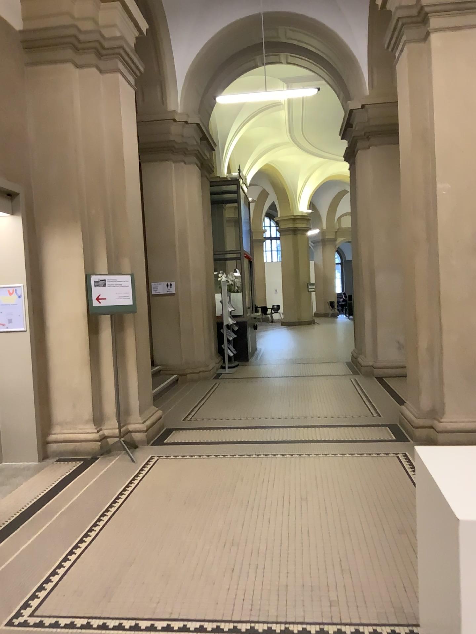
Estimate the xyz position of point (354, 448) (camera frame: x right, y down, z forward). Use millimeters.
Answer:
(1077, 1243, 4938)

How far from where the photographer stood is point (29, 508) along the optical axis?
3975mm

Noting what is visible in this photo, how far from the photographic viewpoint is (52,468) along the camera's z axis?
16.2 feet

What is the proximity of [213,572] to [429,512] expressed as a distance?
1.76m

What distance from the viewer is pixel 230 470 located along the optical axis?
181 inches

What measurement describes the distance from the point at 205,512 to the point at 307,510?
0.72m

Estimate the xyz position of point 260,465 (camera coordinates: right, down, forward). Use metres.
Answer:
(0.19, 1.33, 4.68)

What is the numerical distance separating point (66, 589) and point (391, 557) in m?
1.81

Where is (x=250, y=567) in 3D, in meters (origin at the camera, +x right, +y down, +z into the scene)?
(0.06, 1.43, 3.01)

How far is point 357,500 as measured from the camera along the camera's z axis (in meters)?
3.84

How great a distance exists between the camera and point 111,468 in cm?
481

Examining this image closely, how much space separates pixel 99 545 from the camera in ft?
11.0

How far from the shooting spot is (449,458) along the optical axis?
67.2 inches

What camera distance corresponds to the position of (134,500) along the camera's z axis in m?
4.04

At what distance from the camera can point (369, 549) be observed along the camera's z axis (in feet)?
10.3
